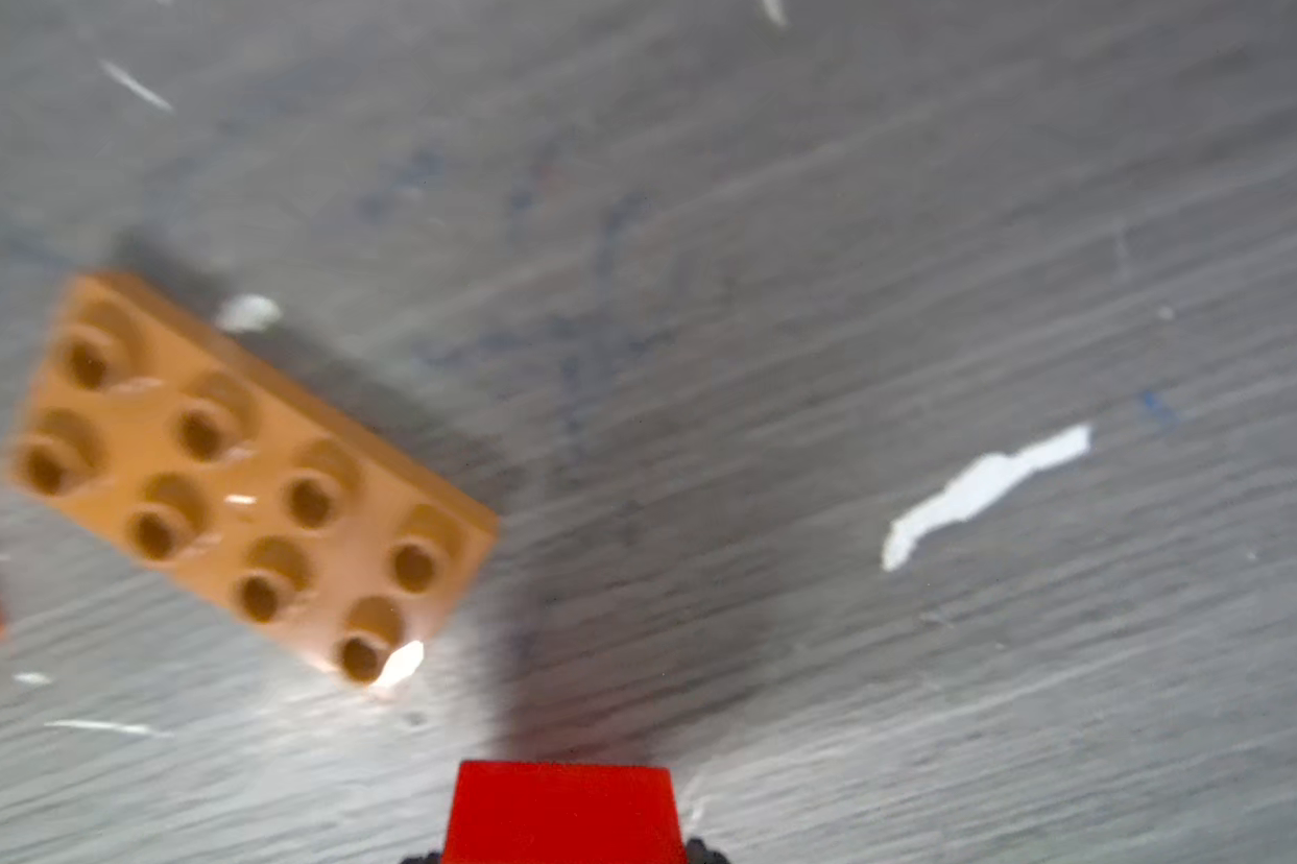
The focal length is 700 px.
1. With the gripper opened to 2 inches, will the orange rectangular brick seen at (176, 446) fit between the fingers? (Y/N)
Y
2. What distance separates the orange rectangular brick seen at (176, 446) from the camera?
It's 9 centimeters away.
